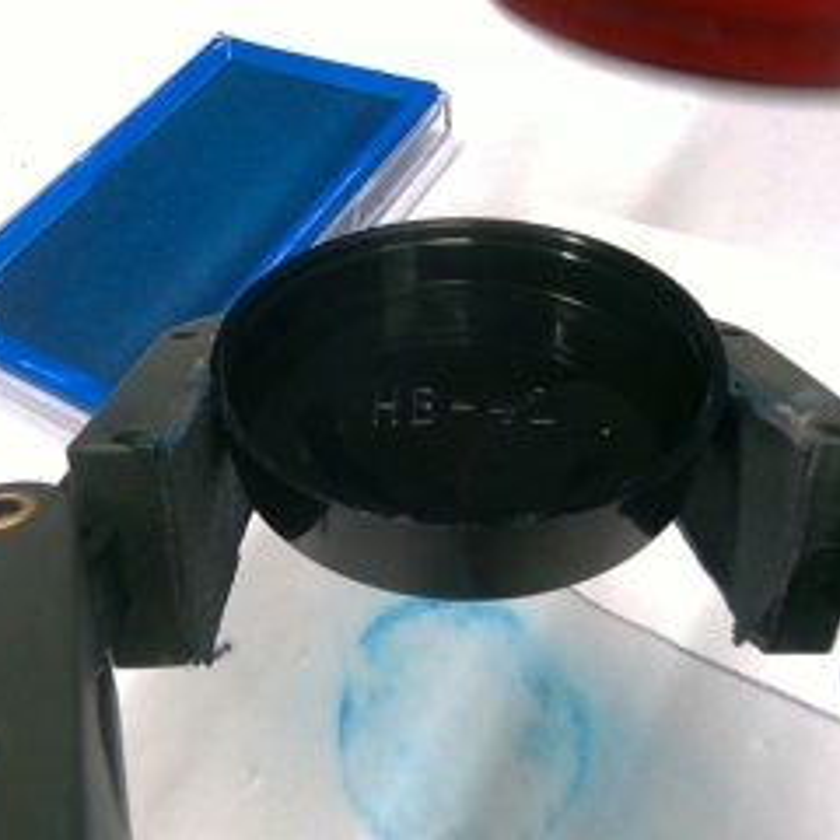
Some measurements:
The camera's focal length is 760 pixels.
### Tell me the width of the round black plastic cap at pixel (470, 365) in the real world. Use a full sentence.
For the round black plastic cap at pixel (470, 365), the width is 55 mm.

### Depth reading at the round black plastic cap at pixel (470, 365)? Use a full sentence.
The range from the camera to the round black plastic cap at pixel (470, 365) is 102 mm.

